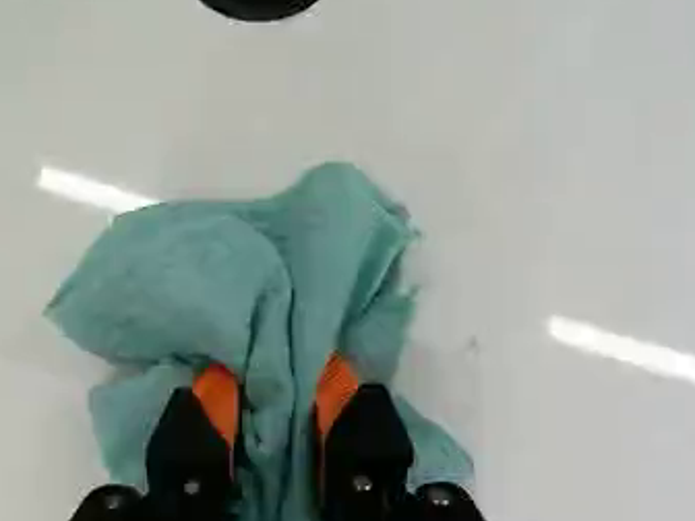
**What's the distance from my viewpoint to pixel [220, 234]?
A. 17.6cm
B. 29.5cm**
A.

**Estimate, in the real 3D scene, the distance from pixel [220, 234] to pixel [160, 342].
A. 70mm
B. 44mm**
B.

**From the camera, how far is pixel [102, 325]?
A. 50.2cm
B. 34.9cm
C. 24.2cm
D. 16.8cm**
D.

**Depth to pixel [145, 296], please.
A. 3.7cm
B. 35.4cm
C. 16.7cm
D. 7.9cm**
C.

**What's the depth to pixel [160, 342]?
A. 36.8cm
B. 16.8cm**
B.

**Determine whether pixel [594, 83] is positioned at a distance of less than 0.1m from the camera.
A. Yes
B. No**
B.

